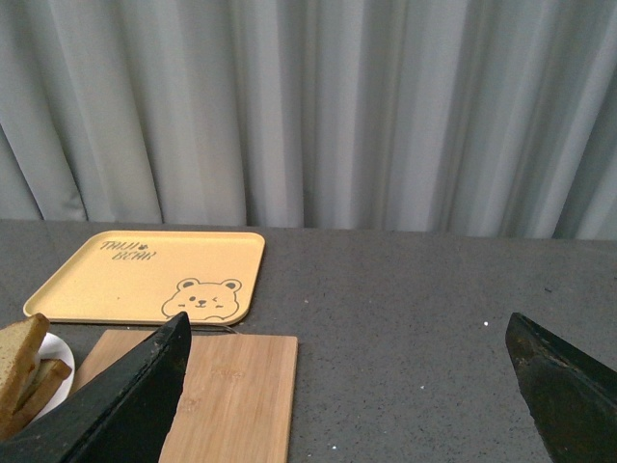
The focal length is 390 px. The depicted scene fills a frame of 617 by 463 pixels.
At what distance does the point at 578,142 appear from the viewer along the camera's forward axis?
2.022 ft

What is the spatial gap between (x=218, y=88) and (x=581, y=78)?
22.14 inches

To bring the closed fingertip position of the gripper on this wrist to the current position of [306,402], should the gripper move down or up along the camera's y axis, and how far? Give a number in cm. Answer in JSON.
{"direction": "down", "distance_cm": 15.3}

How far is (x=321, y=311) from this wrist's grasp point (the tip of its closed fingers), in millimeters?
434

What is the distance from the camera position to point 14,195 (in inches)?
28.82

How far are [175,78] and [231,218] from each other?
26.0 centimetres

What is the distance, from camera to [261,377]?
0.41 meters

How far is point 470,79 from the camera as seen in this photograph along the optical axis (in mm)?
617

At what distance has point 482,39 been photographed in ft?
1.92

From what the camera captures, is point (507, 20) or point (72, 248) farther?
point (72, 248)

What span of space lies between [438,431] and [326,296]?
0.23 m

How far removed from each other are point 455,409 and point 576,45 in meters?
0.56

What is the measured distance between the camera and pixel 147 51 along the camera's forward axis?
596 millimetres

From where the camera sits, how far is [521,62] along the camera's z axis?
22.55 inches

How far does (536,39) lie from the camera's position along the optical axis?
549 mm

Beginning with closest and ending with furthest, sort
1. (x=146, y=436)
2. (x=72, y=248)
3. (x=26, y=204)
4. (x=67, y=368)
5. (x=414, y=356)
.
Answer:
(x=146, y=436) → (x=67, y=368) → (x=414, y=356) → (x=72, y=248) → (x=26, y=204)

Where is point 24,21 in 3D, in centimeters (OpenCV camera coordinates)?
(-43.4, -32.8, 58.2)

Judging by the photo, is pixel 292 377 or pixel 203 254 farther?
pixel 203 254

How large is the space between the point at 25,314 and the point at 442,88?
697 millimetres

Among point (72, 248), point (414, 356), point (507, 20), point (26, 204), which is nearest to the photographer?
point (414, 356)

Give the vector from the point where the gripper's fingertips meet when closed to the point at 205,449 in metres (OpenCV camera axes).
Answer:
(-0.098, 0.164, 0.234)

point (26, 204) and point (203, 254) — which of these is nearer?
point (203, 254)

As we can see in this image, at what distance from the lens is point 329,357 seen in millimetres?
457

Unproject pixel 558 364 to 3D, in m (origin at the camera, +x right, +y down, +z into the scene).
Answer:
(0.053, 0.027, 0.081)

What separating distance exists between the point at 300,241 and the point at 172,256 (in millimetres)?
223

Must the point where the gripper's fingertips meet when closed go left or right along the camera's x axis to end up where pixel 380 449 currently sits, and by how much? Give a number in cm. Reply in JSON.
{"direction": "right", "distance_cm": 5.9}

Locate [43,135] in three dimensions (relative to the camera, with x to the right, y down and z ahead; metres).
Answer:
(-0.460, -0.175, 0.660)
